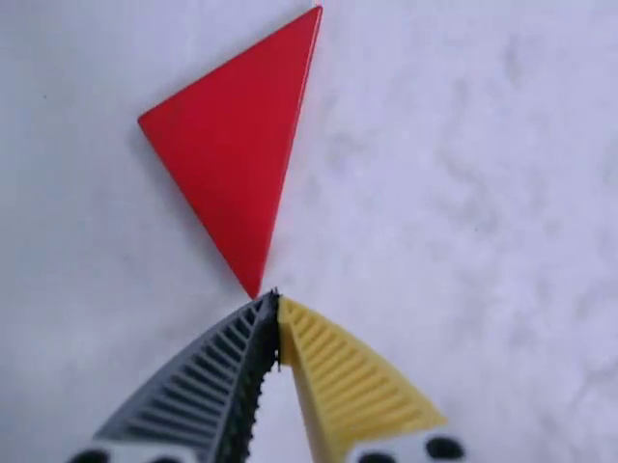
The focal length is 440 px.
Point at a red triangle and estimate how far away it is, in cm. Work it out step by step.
Pixel: (233, 145)
Opposite edges: (138, 118), (291, 153)
Size in the image = √((291 − 138)² + (153 − 118)²) = 157 px
True size ≈ 5.0 cm
Depth = focal length × true size / size in the image = 440 × 5.0 / 157 = 14.0 cm
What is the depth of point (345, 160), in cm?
14.2
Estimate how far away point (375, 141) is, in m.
0.141
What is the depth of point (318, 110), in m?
0.142
